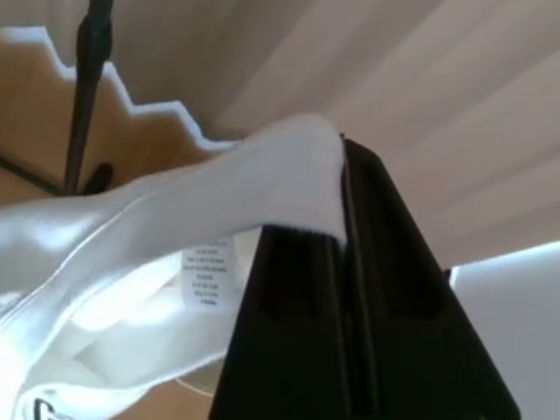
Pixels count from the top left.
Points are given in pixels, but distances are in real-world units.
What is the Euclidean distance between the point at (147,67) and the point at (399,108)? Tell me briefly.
Just about 0.59 metres.
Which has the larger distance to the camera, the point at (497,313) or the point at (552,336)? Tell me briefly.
The point at (497,313) sits farther back.
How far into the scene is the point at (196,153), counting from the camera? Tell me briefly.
The camera is 1.42 metres from the point at (196,153).
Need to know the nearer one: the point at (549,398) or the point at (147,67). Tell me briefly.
The point at (549,398) is in front.
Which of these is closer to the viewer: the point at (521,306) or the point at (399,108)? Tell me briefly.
The point at (399,108) is nearer.
